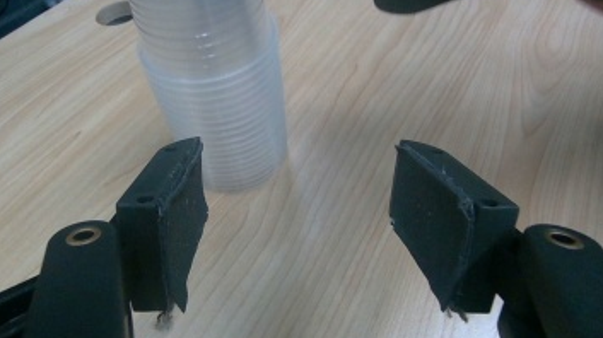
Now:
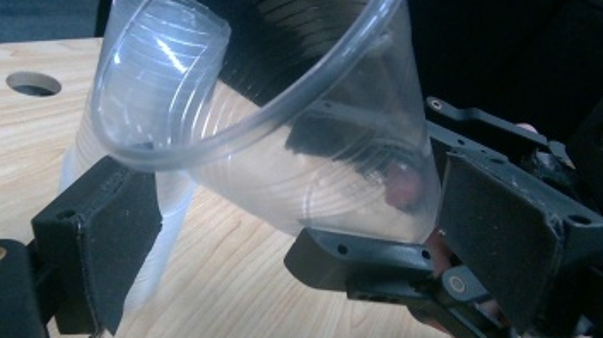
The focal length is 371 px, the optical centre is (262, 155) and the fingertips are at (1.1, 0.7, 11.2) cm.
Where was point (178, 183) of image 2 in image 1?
[255, 17]
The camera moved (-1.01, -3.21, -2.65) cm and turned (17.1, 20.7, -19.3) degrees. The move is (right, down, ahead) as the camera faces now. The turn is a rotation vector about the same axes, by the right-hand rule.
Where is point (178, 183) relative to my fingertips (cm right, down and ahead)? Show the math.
In image 1: (255, 17)
Lens distortion: small
Without the rotation = (255, 17) rotated by (-17.1, -20.7, 19.3) degrees = (149, 111)
Shift in y = 111 - 183 = -72 px
Pixels from centre = 111 - 155 = -44 px
Depth = (focal length × move down - pixels from centre × move ahead) / shift = (371 × (-3.21) - (-44) × (-2.65)) / (-72) = (-1190.91 - 116.6) / (-72) = -1307.51 / (-72) = 18.2 cm
Right of the camera = (x - centre x) × depth / focal length = (178 - 262) × 18.2 / 371 = -4.1 cm
Down from the camera = (y - centre y) × depth / focal length = (183 - 155) × 18.2 / 371 = 1.4 cm
Offset = (right, down, depth) - fingertips = (-4.1, 1.4, 18.2) - (1.1, 0.7, 11.2) = (-5.2, 0.7, 7.0) cm
Between the fingers? no
